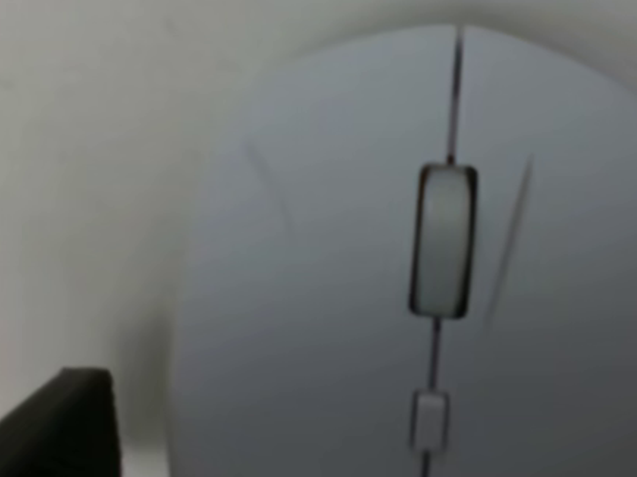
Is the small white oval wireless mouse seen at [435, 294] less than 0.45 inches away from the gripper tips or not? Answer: No.
